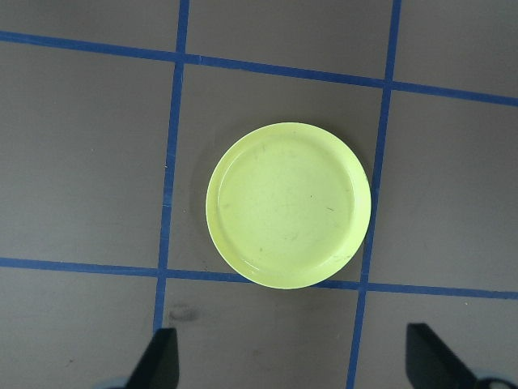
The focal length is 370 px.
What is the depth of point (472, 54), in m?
0.437
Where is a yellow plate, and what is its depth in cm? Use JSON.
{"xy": [288, 208], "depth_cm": 42.9}
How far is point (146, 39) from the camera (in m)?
0.397
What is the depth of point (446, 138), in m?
0.444
